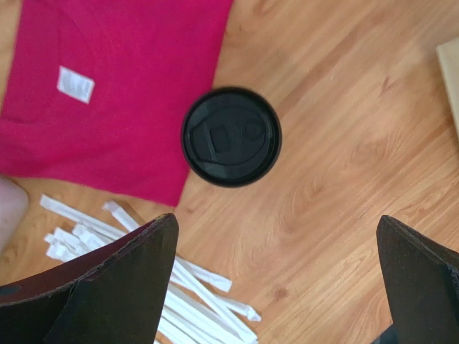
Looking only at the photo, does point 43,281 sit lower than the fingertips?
Yes

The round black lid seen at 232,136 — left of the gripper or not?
Yes

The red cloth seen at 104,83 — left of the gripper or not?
Yes

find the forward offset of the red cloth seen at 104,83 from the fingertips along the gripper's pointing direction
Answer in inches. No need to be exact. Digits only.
10

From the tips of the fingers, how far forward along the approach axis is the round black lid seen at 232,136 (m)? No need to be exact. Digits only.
0.14

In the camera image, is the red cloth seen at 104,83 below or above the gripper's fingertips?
Above

